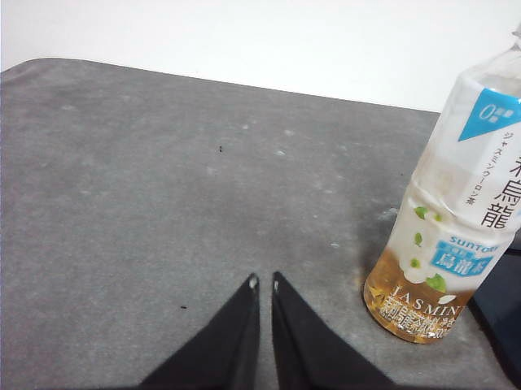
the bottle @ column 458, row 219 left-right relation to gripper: right
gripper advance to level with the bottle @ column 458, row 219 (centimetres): 7.4
